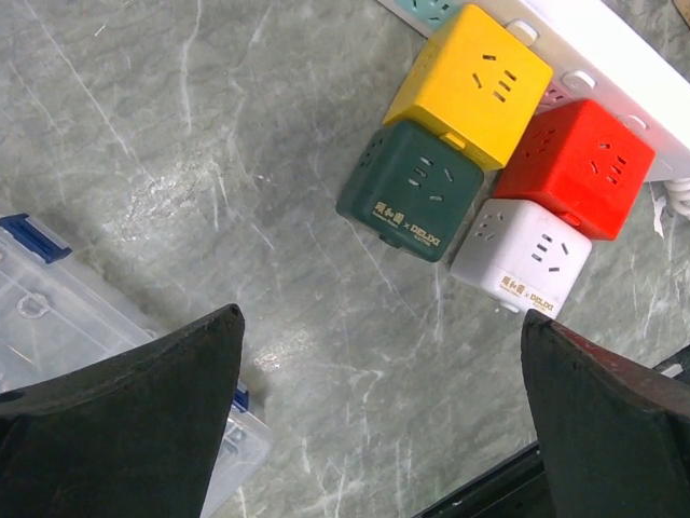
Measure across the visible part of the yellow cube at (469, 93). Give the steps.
True span ≈ 6.3 cm
Opposite edges: (445, 142), (504, 28)
Apparent span = √((504 − 445)² + (142 − 28)²) = 128 px
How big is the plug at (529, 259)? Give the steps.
True span ≈ 7.0 cm
Opposite edges: (471, 229), (574, 283)
Apparent span = √((574 − 471)² + (283 − 229)²) = 116 px
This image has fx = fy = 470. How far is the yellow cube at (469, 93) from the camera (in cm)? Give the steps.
Distance from the camera = focal length × true span / apparent span = 470 × 6.3 / 128 = 23.1 cm
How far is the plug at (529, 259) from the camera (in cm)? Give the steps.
Distance from the camera = focal length × true span / apparent span = 470 × 7.0 / 116 = 28.4 cm
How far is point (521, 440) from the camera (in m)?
0.362
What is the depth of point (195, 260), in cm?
26.8
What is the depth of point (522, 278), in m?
0.263
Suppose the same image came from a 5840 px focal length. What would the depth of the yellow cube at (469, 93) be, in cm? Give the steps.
Distance from the camera = focal length × true span / apparent span = 5840 × 6.3 / 128 = 287.4 cm
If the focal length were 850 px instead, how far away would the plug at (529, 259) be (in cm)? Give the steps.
Distance from the camera = focal length × true span / apparent span = 850 × 7.0 / 116 = 51.3 cm
